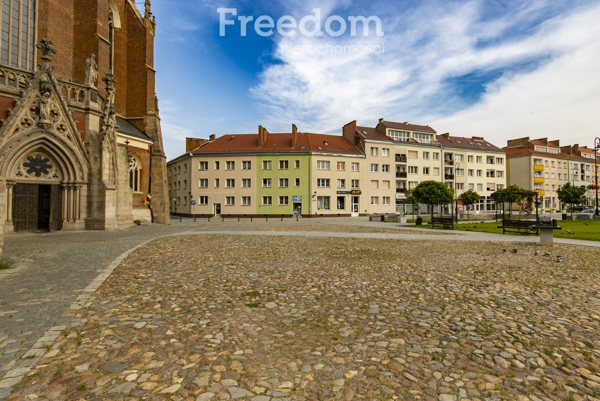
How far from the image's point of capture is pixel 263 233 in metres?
19.1

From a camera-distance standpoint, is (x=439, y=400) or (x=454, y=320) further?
(x=454, y=320)

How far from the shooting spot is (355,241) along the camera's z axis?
14711 millimetres

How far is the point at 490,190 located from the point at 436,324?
2624 inches

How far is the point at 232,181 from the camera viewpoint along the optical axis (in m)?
47.4

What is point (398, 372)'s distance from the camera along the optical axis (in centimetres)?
298

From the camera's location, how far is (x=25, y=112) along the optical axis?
1684 cm

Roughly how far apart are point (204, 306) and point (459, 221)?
1342 inches

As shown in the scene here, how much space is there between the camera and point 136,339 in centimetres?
368

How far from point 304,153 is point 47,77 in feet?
108

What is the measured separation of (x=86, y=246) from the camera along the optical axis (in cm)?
1198

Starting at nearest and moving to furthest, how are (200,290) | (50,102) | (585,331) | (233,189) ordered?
(585,331), (200,290), (50,102), (233,189)

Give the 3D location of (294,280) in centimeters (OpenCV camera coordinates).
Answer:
(-12, 171, 671)

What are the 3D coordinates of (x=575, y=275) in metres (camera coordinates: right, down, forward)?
(6.42, 1.74, 7.29)

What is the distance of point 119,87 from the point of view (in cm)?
2647

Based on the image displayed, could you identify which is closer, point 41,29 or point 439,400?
point 439,400

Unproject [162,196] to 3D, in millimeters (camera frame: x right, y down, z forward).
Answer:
(-12167, -363, 27641)

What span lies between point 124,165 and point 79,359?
2277cm

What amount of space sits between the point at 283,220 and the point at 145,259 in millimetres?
30886

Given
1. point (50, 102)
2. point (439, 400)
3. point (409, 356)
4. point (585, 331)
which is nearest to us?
point (439, 400)

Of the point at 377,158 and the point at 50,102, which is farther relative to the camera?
the point at 377,158

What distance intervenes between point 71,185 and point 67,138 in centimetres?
276

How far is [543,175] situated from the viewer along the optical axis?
2581 inches
